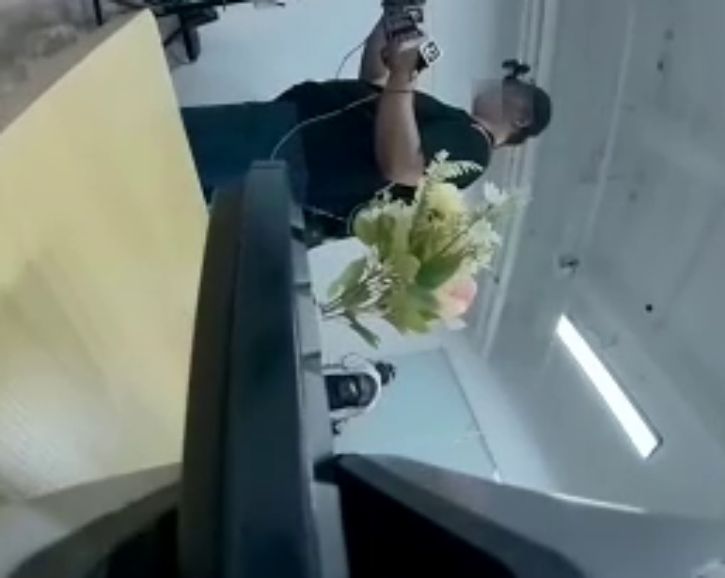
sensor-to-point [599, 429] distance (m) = 3.71
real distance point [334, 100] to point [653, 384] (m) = 3.69
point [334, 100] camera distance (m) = 1.27
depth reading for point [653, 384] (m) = 3.43
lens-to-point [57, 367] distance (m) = 0.17
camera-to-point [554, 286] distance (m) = 3.72
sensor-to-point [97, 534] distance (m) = 0.06
